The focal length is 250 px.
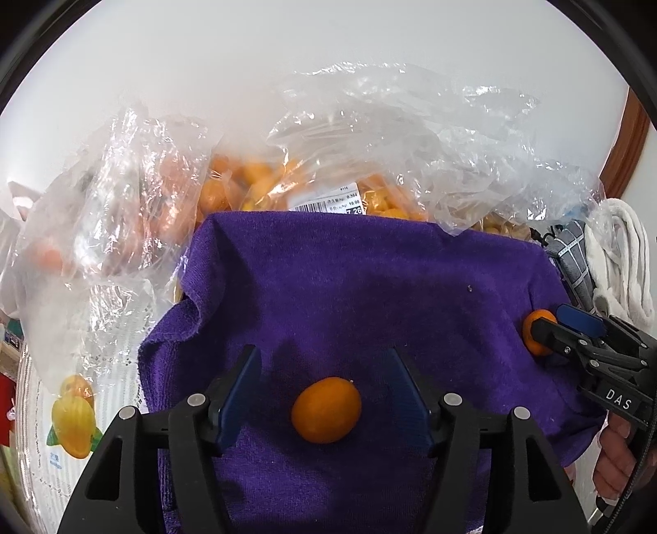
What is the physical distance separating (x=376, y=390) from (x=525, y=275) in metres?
0.193

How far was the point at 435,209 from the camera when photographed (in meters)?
0.189

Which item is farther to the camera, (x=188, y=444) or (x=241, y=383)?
(x=241, y=383)

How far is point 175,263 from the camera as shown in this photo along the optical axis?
139 mm

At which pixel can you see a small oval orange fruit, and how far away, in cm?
(327, 410), 10.2 cm

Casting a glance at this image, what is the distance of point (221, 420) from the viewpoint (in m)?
0.065

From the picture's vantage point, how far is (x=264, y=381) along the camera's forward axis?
0.130 m

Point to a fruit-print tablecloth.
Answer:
(74, 415)

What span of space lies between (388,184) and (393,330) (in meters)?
0.115

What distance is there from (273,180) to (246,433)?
0.530ft

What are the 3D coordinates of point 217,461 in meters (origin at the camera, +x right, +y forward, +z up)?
(-0.055, 0.098, -0.091)

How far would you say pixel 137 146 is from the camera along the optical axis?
4.96 inches

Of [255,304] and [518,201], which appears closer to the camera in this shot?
[255,304]

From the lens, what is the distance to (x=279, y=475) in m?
0.100

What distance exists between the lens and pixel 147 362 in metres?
0.096

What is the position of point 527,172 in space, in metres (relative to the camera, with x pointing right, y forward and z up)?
(0.200, 0.171, 0.112)

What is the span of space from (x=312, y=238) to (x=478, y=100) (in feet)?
0.654

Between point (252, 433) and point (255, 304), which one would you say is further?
point (255, 304)

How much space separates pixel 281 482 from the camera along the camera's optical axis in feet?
0.321

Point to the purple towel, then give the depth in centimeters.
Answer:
(370,288), 17.6 centimeters
